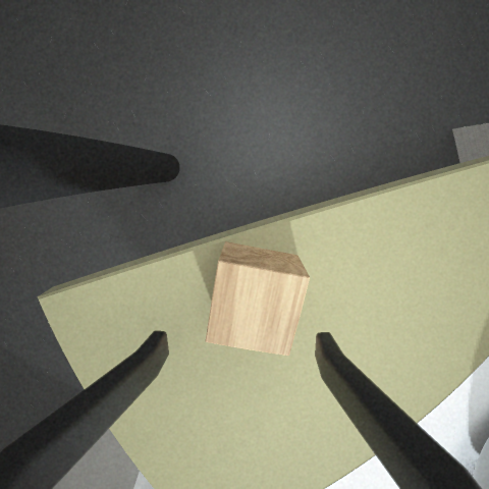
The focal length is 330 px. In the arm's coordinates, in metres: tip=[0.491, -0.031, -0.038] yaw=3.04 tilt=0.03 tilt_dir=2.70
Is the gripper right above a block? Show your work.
Block: pixel (257, 299)
Spot straight below the gripper: (242, 313)
Gap right in the image ≈ 0.007 m
Gap up in the image ≈ 0.008 m
Image right, in the arm's axes = (cos(yaw), sin(yaw)) = (cos(3.04), sin(3.04)) = (-0.995, 0.101)
Image up, in the arm's axes = (-sin(yaw), cos(yaw)) = (-0.101, -0.995)
Move = gap right × image right + gap up × image up = 0.007 × (-0.995, 0.101) + 0.008 × (-0.101, -0.995) = (-0.008, -0.007) m
New position = tip + move = (0.491, -0.031) + (-0.008, -0.007) = (0.483, -0.038) m
Length of the move = √((-0.008)² + (-0.007)²) = 0.011 m
Lined up (within 0.02 m)? 0.011 < 0.02, so yes
